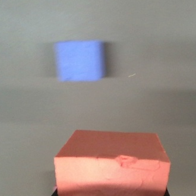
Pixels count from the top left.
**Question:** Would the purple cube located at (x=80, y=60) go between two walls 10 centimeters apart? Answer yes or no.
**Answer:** Yes.

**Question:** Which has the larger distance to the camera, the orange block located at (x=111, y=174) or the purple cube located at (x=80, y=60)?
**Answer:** purple cube

